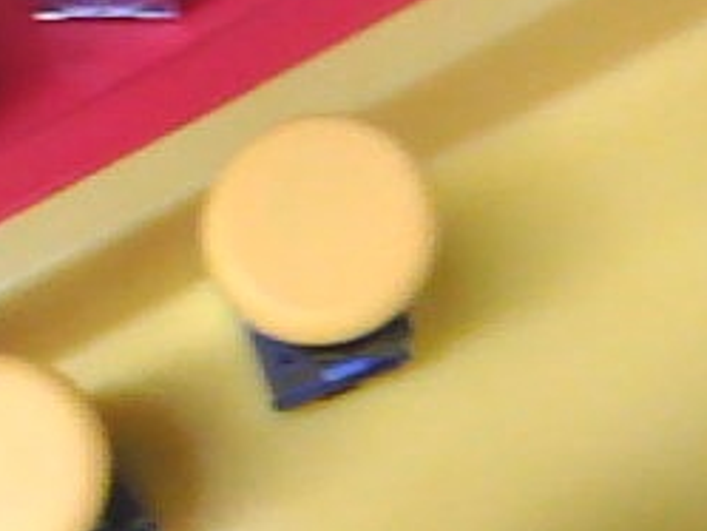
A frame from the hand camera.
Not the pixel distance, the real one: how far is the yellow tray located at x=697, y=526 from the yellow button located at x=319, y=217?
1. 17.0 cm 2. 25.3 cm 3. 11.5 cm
3
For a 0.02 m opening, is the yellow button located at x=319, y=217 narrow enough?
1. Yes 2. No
2
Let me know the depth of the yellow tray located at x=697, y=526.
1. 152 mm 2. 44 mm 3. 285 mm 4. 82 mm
3
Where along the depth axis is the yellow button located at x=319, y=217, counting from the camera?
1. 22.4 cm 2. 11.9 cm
1
